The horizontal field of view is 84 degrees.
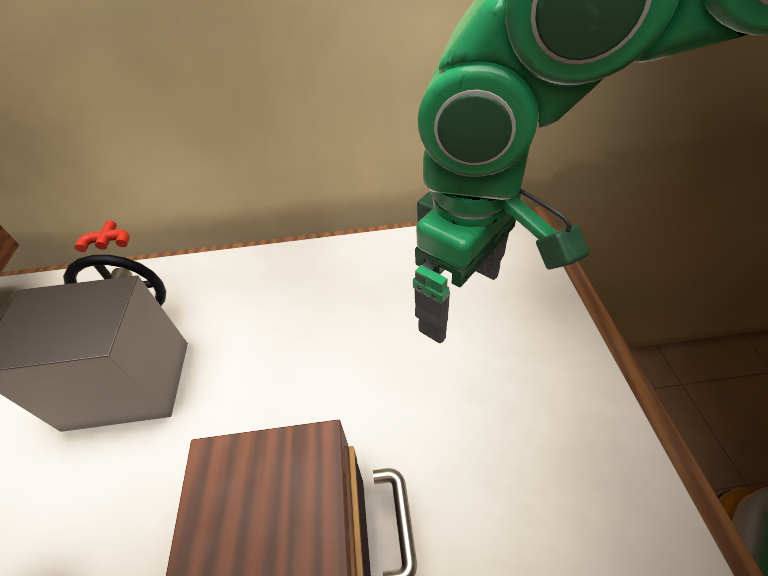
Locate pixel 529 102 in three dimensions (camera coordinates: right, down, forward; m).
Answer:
(0.083, -0.105, 0.240)

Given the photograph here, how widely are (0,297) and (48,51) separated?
1.511 ft

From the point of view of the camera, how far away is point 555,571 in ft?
1.534

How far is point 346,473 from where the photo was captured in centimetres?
44.2

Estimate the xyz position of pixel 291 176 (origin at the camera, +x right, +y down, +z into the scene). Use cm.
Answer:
(-18.2, -21.9, 83.1)

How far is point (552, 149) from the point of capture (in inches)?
33.66

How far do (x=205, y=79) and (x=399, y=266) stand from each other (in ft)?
1.459

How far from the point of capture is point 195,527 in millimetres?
394

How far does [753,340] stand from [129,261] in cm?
191.7

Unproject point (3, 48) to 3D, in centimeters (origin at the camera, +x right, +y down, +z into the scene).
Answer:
(-55.4, -34.9, 61.7)

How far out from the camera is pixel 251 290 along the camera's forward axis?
768 millimetres

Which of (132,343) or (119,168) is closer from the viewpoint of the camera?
(132,343)

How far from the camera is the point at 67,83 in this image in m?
0.661

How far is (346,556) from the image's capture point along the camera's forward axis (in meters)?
0.372

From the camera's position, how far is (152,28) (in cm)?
62.0

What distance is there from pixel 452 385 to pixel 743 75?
0.795 metres

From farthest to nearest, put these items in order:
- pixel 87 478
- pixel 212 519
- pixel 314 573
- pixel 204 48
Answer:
pixel 204 48, pixel 87 478, pixel 212 519, pixel 314 573

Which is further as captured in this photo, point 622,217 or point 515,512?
point 622,217

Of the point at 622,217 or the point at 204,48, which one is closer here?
the point at 204,48

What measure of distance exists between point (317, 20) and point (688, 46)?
0.574 metres

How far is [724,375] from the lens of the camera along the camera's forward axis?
1424 mm

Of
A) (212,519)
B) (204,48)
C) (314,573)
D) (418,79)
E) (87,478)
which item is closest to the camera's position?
(314,573)

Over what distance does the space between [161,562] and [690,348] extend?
5.515 ft
